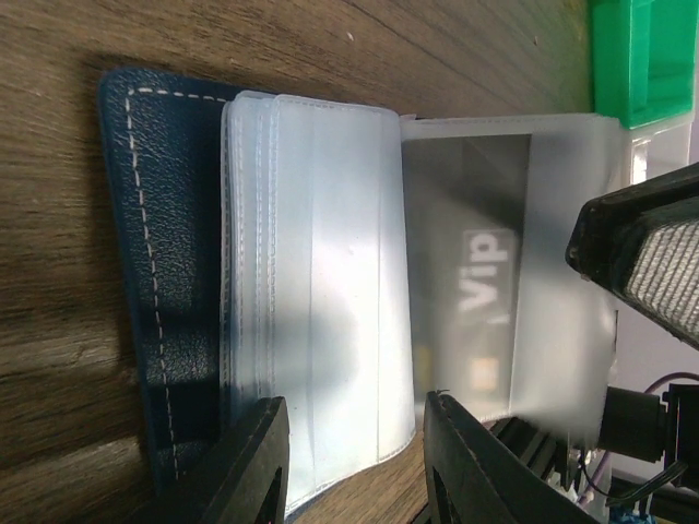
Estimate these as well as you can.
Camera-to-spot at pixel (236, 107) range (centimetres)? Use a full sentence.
The distance from the camera to the spot at pixel (236, 107) is 7.6 centimeters.
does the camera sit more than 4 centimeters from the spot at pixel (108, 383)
Yes
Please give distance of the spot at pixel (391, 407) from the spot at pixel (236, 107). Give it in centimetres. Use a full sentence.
Between the spot at pixel (391, 407) and the spot at pixel (236, 107), the distance is 8.6 centimeters.
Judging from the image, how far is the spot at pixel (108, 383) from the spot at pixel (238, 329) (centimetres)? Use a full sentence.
In the real scene, the spot at pixel (108, 383) and the spot at pixel (238, 329) are separated by 2.4 centimeters, point to point.
